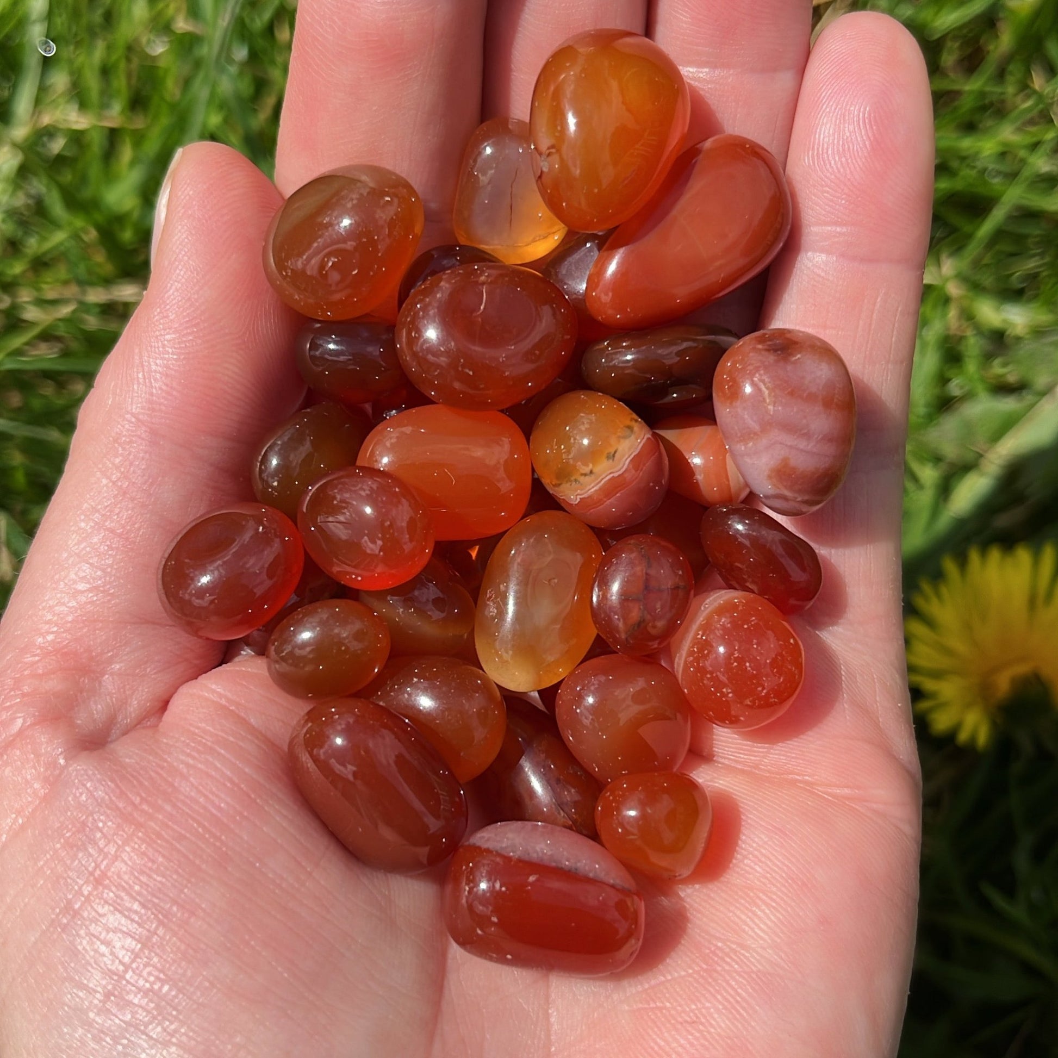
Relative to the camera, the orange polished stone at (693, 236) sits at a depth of 17.8 centimeters.
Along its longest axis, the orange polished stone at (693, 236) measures 2.5 centimeters.
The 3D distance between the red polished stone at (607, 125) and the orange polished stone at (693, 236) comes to 1.5 centimeters.
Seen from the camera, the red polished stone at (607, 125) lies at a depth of 17.3 centimeters.
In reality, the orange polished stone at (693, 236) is 1.3 centimeters wide.
